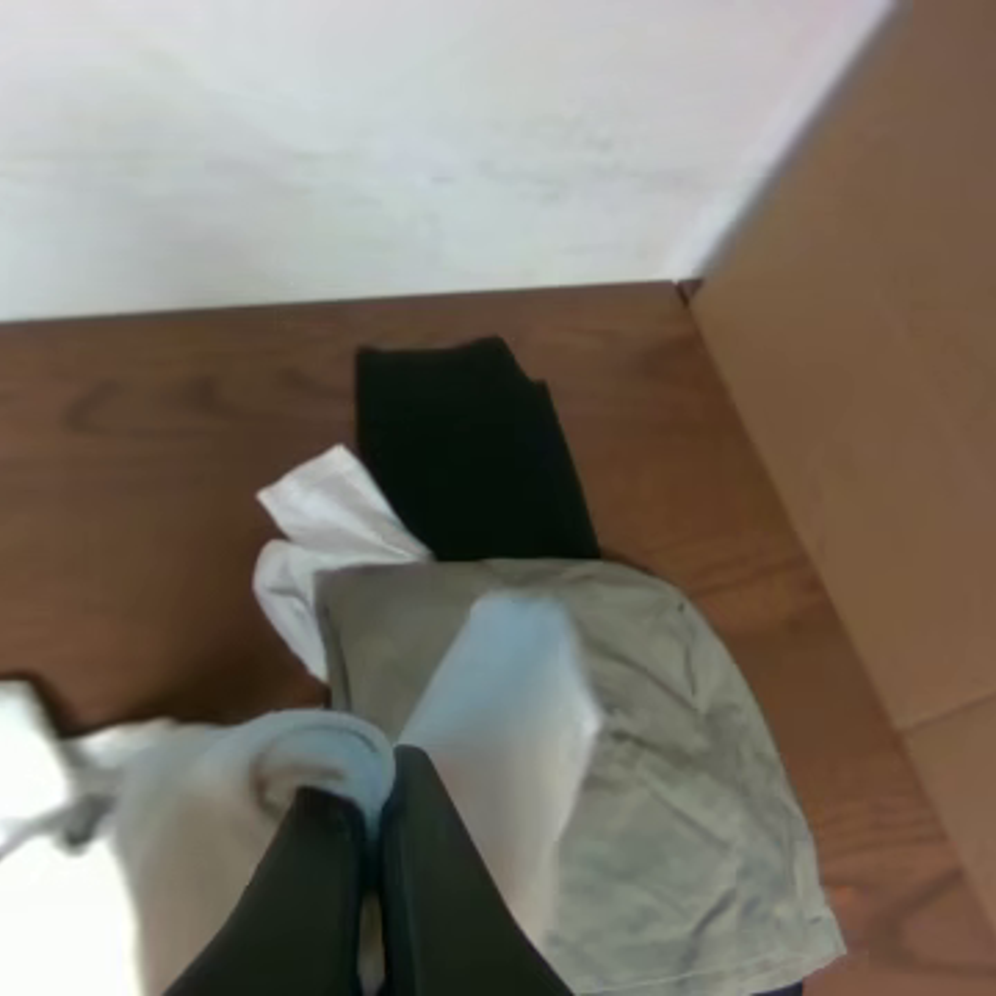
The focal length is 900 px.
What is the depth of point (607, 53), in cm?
59.7
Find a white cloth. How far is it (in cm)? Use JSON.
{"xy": [330, 510], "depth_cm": 64.4}
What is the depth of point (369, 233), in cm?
69.6
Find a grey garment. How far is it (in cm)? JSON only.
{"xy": [693, 917], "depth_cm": 49.9}
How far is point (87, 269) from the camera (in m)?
0.66
